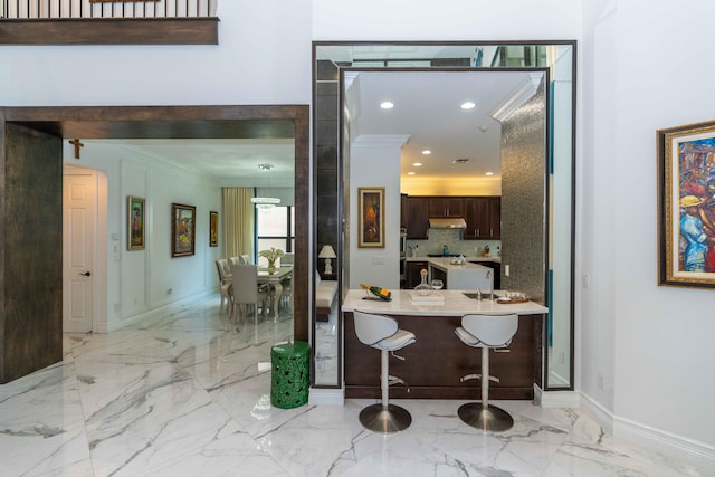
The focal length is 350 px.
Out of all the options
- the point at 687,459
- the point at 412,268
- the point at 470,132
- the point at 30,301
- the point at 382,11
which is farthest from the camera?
the point at 412,268

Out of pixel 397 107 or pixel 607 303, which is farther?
pixel 397 107

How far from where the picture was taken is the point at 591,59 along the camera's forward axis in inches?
102

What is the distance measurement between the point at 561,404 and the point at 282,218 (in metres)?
7.16

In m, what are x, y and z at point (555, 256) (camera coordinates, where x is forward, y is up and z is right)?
(2.76, -0.14, 1.56)

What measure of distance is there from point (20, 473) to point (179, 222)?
5.06m

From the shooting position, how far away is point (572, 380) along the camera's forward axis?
9.07 feet

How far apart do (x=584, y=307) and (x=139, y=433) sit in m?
3.34

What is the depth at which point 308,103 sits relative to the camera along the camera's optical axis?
9.59ft

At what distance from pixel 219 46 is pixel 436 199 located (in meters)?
5.87

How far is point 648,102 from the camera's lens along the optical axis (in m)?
2.24

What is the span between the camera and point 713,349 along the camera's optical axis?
204 cm

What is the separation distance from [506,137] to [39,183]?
4.63 m

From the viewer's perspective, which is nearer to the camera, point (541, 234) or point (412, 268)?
point (541, 234)

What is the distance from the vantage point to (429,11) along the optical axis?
2.75 m

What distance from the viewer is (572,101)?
271cm

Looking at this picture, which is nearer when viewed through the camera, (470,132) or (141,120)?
(141,120)

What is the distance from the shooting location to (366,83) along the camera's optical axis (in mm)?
3211

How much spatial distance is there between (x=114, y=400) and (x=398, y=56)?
3.60 m

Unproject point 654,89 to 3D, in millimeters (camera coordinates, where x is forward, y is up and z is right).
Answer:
(2217, 939, 1874)

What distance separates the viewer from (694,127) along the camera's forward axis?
205cm

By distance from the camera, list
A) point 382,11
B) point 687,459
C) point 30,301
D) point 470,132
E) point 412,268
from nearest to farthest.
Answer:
point 687,459
point 382,11
point 30,301
point 470,132
point 412,268

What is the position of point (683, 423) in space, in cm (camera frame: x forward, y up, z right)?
(215, -114, 199)
